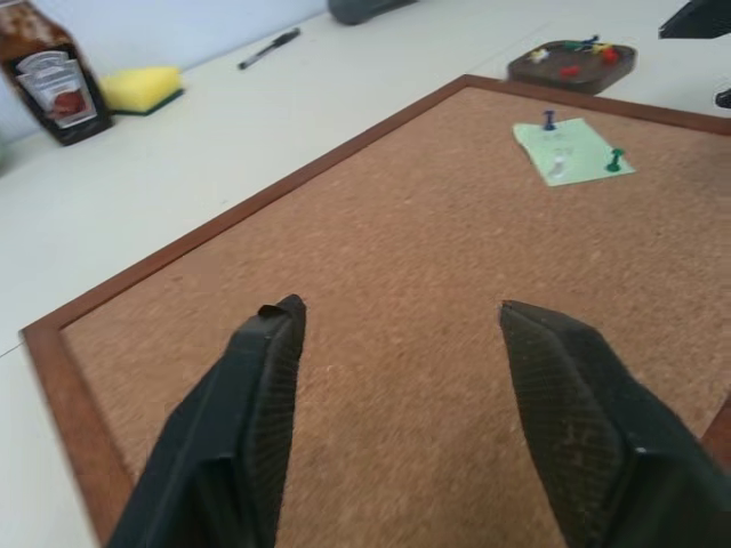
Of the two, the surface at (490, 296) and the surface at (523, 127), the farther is the surface at (523, 127).
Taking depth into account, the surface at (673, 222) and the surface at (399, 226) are 0.140m apart.
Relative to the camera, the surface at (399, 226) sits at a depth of 0.258m.
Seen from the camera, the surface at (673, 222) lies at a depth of 0.221m.
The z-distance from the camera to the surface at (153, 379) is 0.207m.
